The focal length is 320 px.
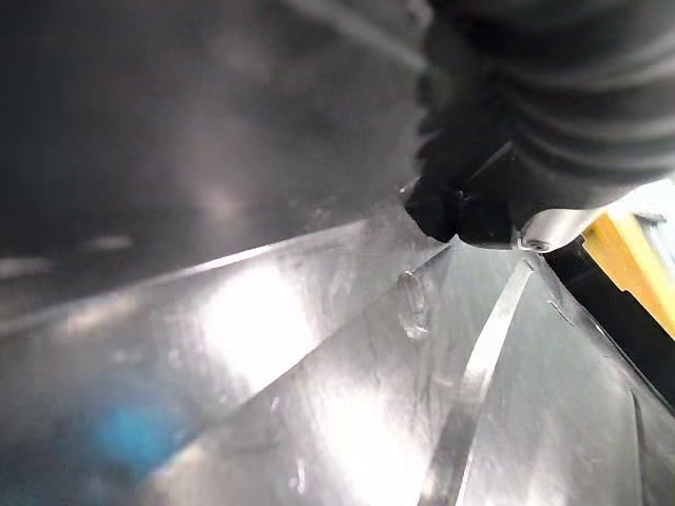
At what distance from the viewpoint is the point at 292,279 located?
7.1cm

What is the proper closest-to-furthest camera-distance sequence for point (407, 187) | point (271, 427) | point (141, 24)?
point (141, 24) → point (271, 427) → point (407, 187)

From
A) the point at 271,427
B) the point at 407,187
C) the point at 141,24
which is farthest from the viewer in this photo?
the point at 407,187

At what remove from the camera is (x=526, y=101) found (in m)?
0.05

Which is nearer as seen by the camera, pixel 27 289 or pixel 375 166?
pixel 27 289

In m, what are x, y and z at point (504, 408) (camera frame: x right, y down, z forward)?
(0.045, 0.042, 0.091)

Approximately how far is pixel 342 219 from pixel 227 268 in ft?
0.10

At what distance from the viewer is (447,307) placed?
3.79 inches

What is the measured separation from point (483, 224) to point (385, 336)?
0.04 m

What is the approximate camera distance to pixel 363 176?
0.229 feet

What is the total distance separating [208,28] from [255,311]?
45 millimetres

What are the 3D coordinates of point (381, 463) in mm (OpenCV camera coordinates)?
(7, 40, 63)

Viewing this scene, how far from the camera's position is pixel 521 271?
12.9 cm

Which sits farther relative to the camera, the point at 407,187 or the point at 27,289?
the point at 407,187

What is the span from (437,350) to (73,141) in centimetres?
8.5

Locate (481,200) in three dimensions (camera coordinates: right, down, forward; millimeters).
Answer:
(34, -16, 82)

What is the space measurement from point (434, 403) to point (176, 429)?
57 mm

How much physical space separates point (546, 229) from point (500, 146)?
23 mm

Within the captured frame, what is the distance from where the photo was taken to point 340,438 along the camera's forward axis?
0.06 meters

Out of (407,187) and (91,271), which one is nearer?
(91,271)

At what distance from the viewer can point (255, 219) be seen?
0.07m

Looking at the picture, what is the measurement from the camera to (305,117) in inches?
2.02

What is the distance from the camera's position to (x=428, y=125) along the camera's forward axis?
0.06m
